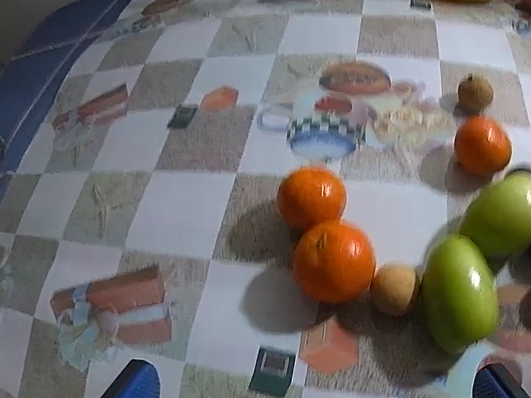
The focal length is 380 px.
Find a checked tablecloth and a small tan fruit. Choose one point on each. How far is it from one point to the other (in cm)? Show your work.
Checked tablecloth: at (196, 201), depth ≈ 23.5 cm
Small tan fruit: at (394, 290), depth ≈ 17.5 cm
Offset across the image ≈ 12.5 cm
Depth offset = 23.5 − 17.5 = 6.0 cm
Straight-line distance = √(offset across the image² + depth offset²) = √(12.5² + 6.0²) = 13.9 cm
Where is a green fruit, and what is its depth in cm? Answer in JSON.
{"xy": [459, 293], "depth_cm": 15.8}
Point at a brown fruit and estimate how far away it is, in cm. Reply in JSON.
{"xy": [476, 93], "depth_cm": 22.1}
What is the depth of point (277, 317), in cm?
19.7
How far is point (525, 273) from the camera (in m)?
0.189
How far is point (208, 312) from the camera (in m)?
0.203
